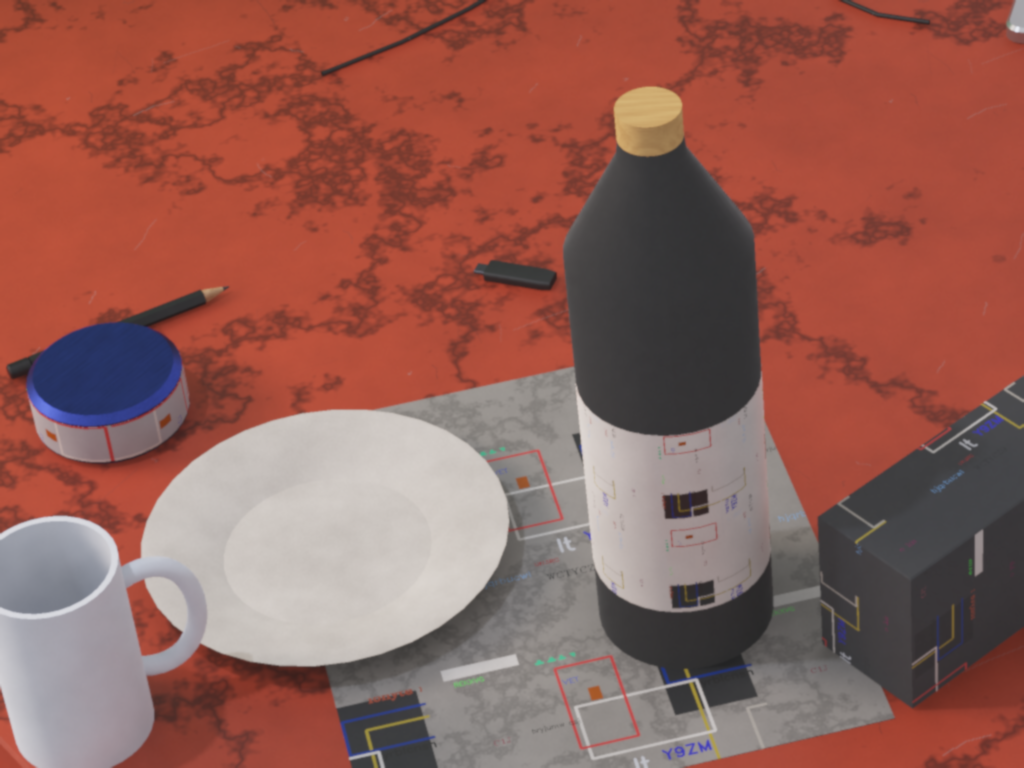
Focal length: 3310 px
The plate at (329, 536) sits 172 centimeters from the camera.
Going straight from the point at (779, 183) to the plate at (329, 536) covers 37 centimeters.
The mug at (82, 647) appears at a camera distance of 156 centimeters.
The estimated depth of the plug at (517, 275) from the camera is 187 centimeters.
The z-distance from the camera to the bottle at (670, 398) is 151 centimeters.
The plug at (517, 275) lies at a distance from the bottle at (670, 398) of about 36 centimeters.
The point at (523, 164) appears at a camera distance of 195 centimeters.
